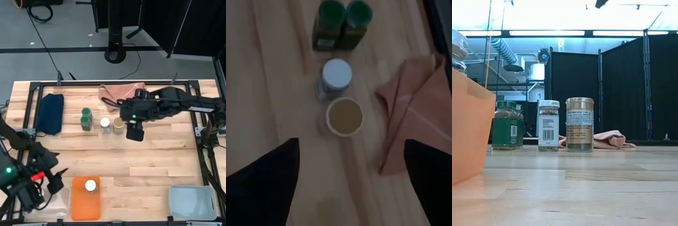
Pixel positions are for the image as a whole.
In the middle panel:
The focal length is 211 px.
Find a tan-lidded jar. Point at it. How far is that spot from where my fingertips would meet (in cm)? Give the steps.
Where the fingertips would meet: at (355, 146), depth ≈ 10.9 cm
Tan-lidded jar: at (344, 116), depth ≈ 30.7 cm
Ahead = object depth - fingertip depth = 30.7 - 10.9 = 19.8 cm
Right of the fingertips ≈ 0.3 cm
Down from the fingertips ≈ -1.0 cm
Total distance = √(ahead² + right² + down²) = √(19.8² + 0.3² + (-1.0)²) = 19.8 cm
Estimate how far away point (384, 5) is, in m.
0.481
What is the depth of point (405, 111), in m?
0.432
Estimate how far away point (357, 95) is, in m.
0.434
